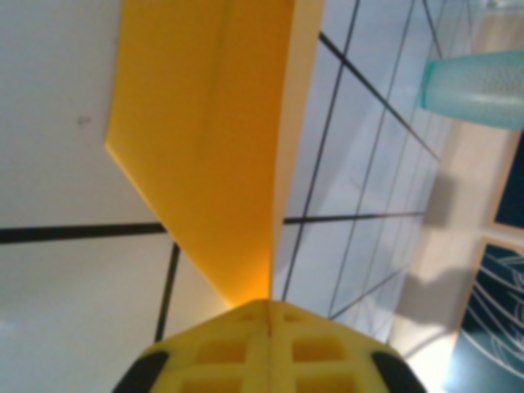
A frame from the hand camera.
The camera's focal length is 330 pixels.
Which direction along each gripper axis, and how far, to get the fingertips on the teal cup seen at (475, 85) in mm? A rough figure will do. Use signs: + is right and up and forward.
[209, 31, 265]

